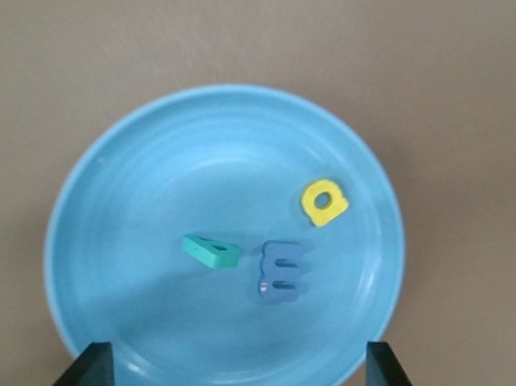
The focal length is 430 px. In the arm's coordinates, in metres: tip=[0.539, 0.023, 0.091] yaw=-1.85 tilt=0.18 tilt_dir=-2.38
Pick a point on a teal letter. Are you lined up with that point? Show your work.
Teal letter: at (209, 250)
Going straight down, the gripper lands at: (226, 267)
Error right in the image ≈ -0.010 m
Error up in the image ≈ 0.016 m
Image right, in the arm's axes = (cos(yaw), sin(yaw)) = (cos(-1.85), sin(-1.85)) = (-0.276, -0.961)
Image up, in the arm's axes = (-sin(yaw), cos(yaw)) = (0.961, -0.276)
Move = error right × image right + error up × image up = -0.010 × (-0.276, -0.961) + 0.016 × (0.961, -0.276) = (0.018, 0.005) m
New position = tip + move = (0.539, 0.023) + (0.018, 0.005) = (0.557, 0.028) m
Length of the move = √(0.018² + 0.005²) = 0.019 m
Lined up (within 0.02 m)? 0.019 < 0.02, so yes
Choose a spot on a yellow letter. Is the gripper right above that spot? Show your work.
Yellow letter: at (322, 202)
Going straight down, the gripper lands at: (226, 267)
Error right in the image ≈ 0.060 m
Error up in the image ≈ 0.035 m
Image right, in the arm's axes = (cos(yaw), sin(yaw)) = (cos(-1.85), sin(-1.85)) = (-0.276, -0.961)
Image up, in the arm's axes = (-sin(yaw), cos(yaw)) = (0.961, -0.276)
Move = error right × image right + error up × image up = 0.060 × (-0.276, -0.961) + 0.035 × (0.961, -0.276) = (0.017, -0.067) m
New position = tip + move = (0.539, 0.023) + (0.017, -0.067) = (0.556, -0.044) m
Length of the move = √(0.017² + (-0.067)²) = 0.069 m
Lined up (within 0.02 m)? 0.069 ≥ 0.02, so no
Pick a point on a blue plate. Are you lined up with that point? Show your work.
Blue plate: at (110, 252)
Going straight down, the gripper lands at: (226, 267)
Error right in the image ≈ -0.065 m
Error up in the image ≈ 0.014 m
Image right, in the arm's axes = (cos(yaw), sin(yaw)) = (cos(-1.85), sin(-1.85)) = (-0.276, -0.961)
Image up, in the arm's axes = (-sin(yaw), cos(yaw)) = (0.961, -0.276)
Move = error right × image right + error up × image up = -0.065 × (-0.276, -0.961) + 0.014 × (0.961, -0.276) = (0.031, 0.059) m
New position = tip + move = (0.539, 0.023) + (0.031, 0.059) = (0.570, 0.082) m
Length of the move = √(0.031² + 0.059²) = 0.067 m
Lined up (within 0.02 m)? 0.067 ≥ 0.02, so no
